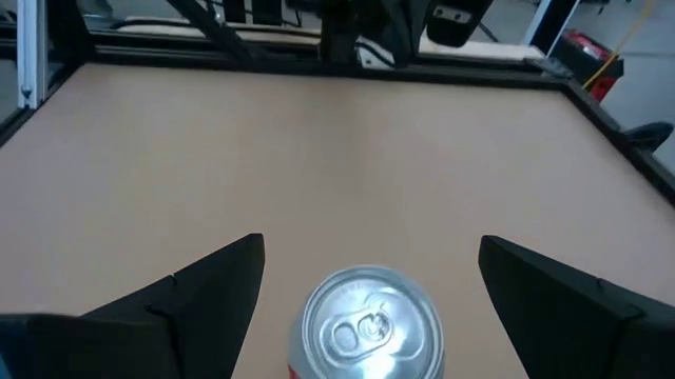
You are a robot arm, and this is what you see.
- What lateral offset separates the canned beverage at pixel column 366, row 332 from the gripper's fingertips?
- Left 2 mm
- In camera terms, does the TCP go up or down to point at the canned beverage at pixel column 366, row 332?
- Down
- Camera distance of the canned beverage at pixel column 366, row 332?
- 122 mm
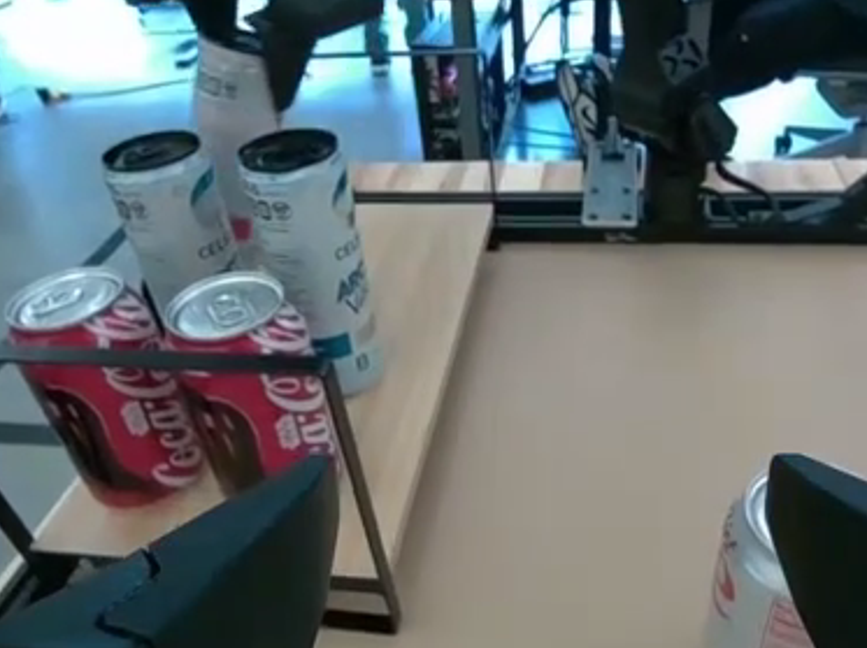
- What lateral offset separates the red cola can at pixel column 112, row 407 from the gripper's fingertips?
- Left 196 mm
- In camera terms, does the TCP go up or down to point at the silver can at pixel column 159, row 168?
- Up
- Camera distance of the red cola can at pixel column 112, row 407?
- 372 mm
